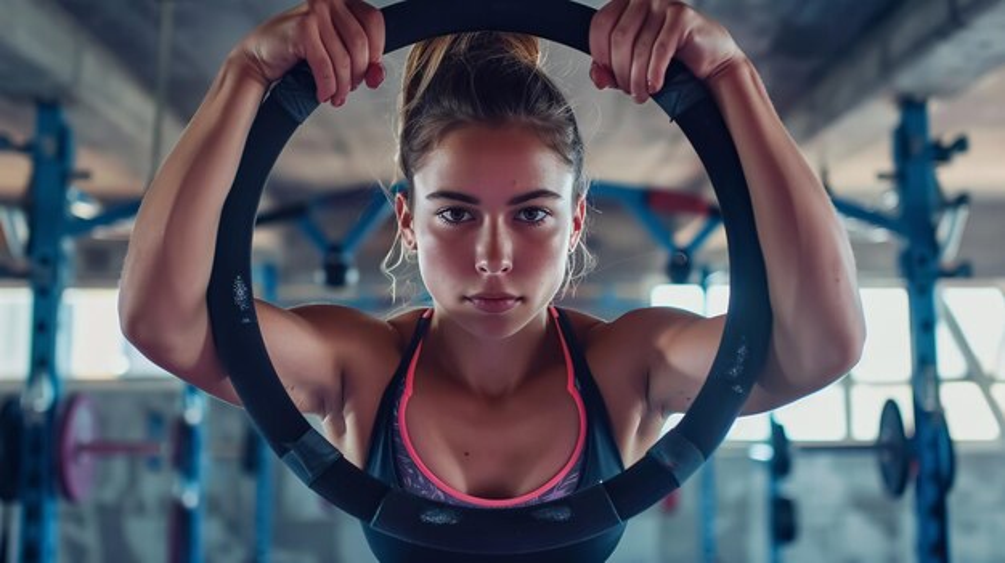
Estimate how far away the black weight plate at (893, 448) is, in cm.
354.5
